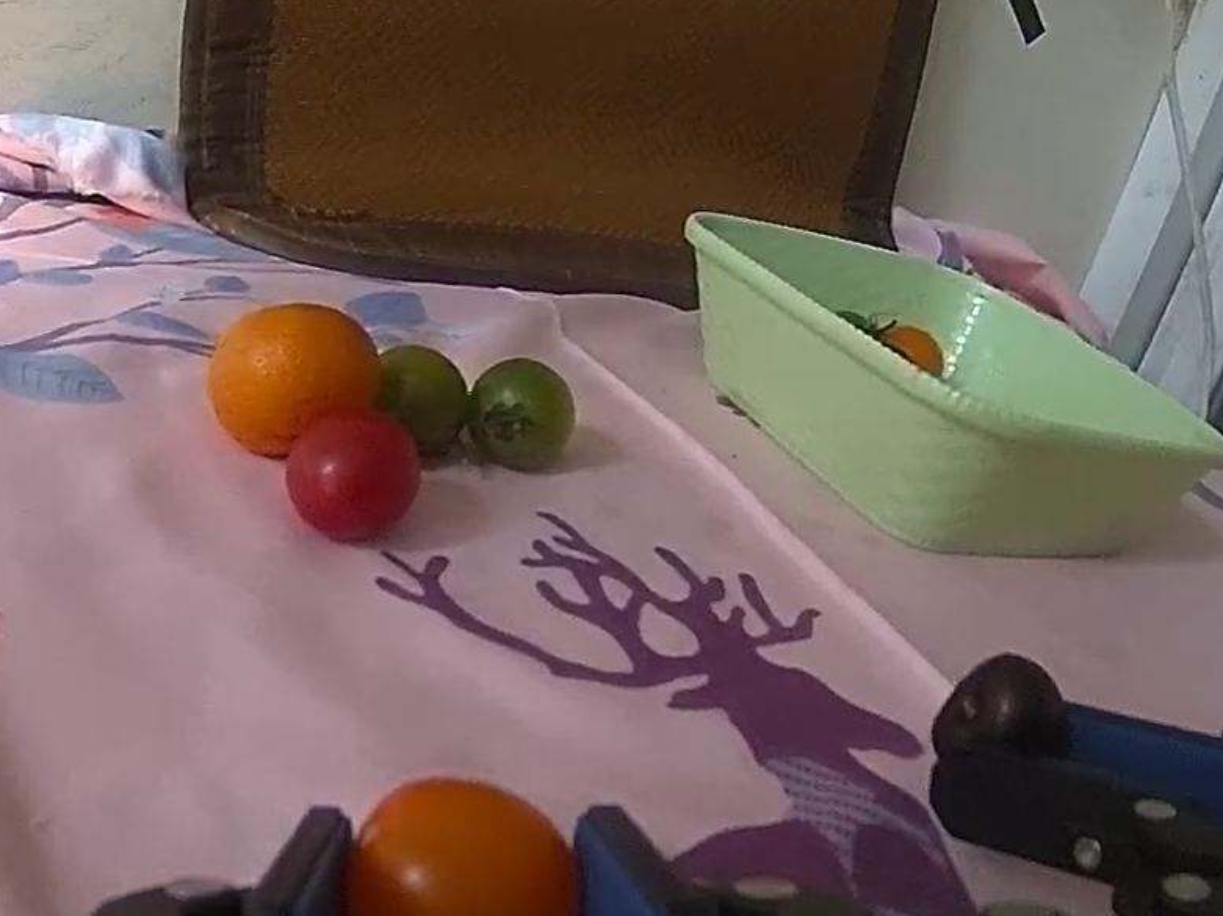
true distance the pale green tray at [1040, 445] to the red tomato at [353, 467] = 19.2 cm.
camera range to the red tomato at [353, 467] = 24.8 cm.
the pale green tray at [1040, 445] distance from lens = 30.1 cm.
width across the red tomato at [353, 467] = 2.9 cm.
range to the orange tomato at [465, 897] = 13.6 cm.
